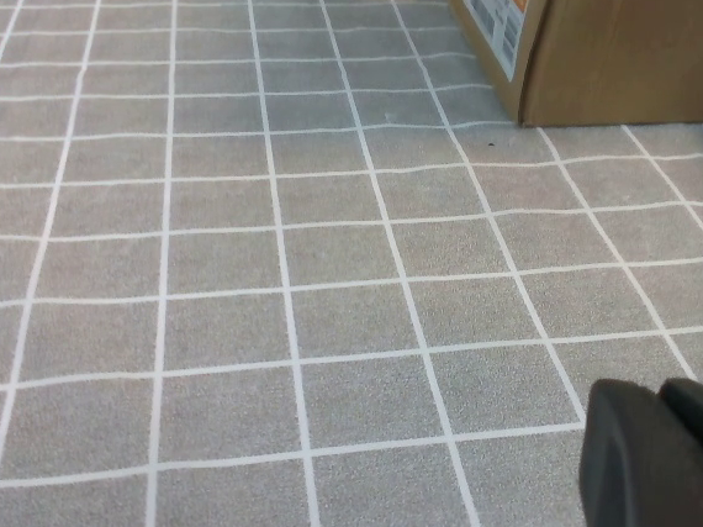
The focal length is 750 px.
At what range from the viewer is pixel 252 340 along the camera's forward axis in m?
0.283

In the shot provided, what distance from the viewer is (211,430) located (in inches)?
9.89

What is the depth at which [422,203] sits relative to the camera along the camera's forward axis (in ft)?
1.151

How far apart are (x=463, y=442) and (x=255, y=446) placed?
0.069 m

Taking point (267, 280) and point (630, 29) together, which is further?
point (630, 29)

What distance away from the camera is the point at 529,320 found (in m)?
0.296

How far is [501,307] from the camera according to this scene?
301 millimetres

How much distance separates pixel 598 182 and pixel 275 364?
7.65 inches

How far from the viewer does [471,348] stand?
284 mm

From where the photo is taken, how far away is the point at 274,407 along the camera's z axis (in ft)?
0.850

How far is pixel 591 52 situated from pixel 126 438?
280 mm

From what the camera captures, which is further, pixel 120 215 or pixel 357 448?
pixel 120 215

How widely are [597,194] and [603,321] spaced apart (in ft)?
0.288

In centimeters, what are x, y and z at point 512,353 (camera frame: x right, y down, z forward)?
(6.1, 3.4, 28.2)

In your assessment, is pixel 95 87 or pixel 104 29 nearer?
pixel 95 87

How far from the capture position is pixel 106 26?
18.61 inches

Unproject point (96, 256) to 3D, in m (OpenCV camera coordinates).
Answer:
(-0.106, -0.003, 0.315)
